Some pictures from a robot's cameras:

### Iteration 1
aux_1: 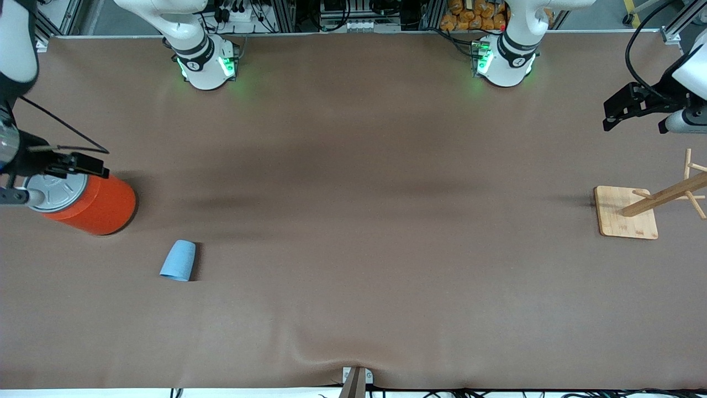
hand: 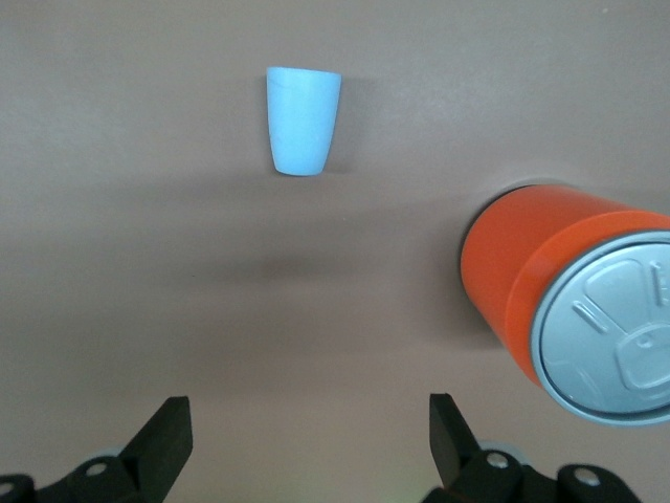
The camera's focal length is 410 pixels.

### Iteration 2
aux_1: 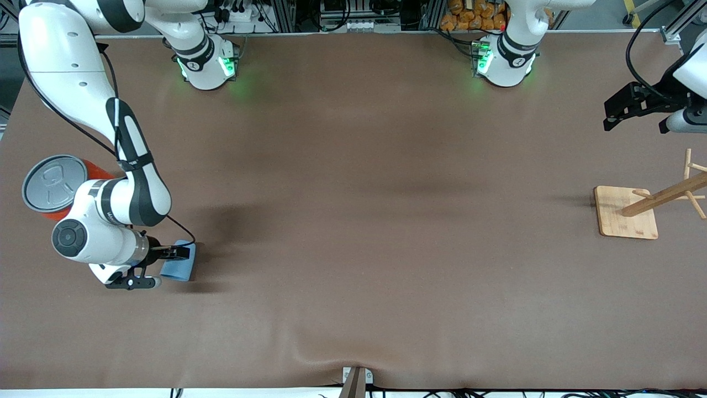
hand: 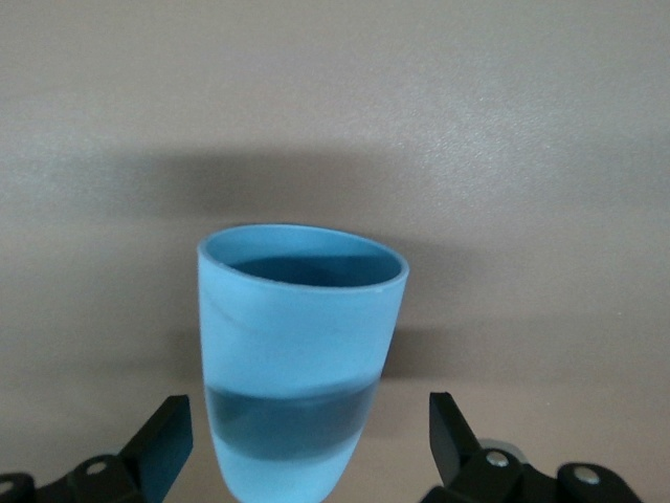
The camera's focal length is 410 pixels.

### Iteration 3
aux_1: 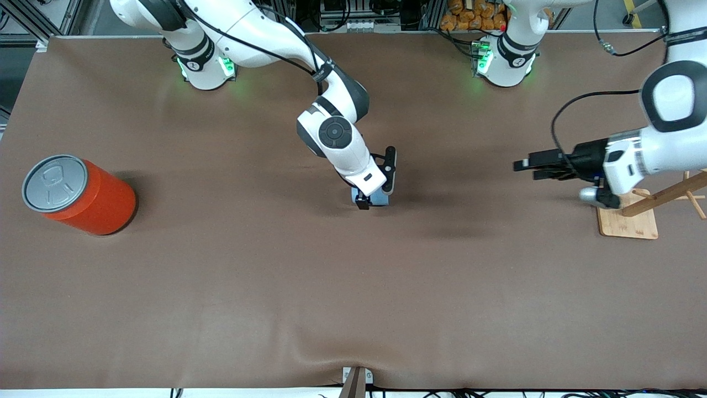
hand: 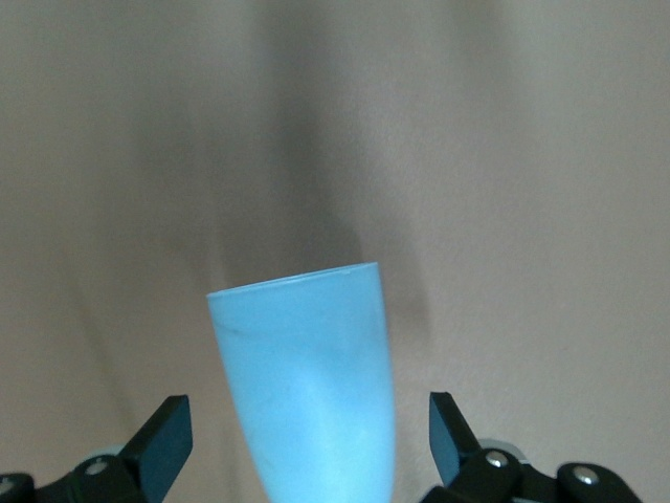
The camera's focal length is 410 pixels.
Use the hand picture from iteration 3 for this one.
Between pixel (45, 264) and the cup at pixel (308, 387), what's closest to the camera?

the cup at pixel (308, 387)

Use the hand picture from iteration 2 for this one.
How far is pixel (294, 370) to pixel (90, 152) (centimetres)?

14.0cm

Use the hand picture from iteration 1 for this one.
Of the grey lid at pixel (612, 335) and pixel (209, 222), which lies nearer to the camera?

the grey lid at pixel (612, 335)

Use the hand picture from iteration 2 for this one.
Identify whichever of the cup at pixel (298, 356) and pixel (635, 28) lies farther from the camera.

pixel (635, 28)

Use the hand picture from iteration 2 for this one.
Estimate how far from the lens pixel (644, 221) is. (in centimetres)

18.2cm

